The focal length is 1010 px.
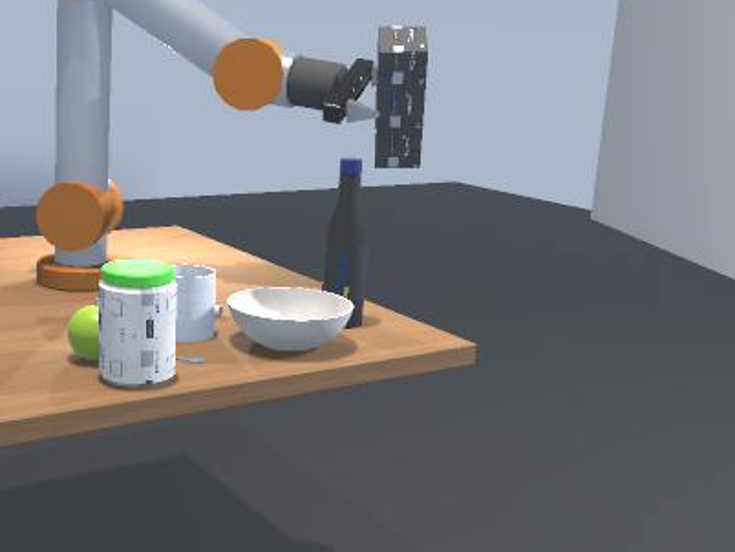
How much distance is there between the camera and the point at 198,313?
1.292 meters

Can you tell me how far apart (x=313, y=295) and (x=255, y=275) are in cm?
31.9

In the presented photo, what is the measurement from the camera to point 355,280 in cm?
139.4

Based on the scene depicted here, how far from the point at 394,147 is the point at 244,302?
0.333 m

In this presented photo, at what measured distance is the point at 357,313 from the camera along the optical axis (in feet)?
4.626

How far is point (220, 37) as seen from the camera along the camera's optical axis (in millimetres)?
1478

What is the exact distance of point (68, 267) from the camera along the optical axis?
1498 millimetres

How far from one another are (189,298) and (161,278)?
0.184 meters

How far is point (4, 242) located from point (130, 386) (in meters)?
0.821

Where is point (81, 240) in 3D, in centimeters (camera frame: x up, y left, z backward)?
(5.5, 43.1, -148.7)

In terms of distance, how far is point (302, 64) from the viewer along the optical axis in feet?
4.877

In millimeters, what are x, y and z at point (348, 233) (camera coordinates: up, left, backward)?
(58, 26, -1374)

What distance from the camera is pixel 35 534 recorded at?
2011 mm

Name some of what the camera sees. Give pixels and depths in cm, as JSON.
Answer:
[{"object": "box", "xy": [401, 95], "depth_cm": 143.5}, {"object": "bowl", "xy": [289, 307], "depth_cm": 138.3}, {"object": "jar", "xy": [138, 322], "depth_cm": 109.2}, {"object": "bottle", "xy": [346, 242], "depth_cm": 137.7}]

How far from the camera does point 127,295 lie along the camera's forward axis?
108.4 cm
